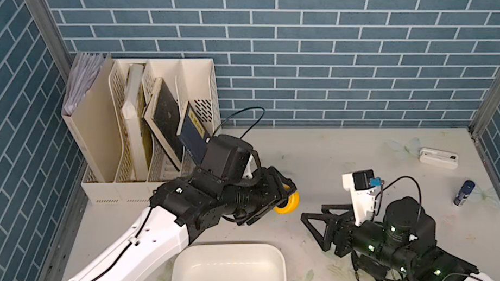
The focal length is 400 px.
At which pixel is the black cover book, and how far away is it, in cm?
(162, 116), 100.9 cm
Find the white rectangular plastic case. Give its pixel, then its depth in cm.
(444, 159), 113.8 cm
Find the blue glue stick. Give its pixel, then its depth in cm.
(468, 185), 99.2 cm
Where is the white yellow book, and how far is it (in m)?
(137, 112), 0.898 m
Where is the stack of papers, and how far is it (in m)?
(86, 67), 0.944 m
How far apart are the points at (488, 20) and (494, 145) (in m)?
0.383
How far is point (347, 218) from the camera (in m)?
0.675
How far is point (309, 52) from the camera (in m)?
1.067
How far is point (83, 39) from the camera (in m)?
1.031
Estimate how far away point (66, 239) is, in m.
1.024
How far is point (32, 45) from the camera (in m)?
0.953
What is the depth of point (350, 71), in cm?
111.2
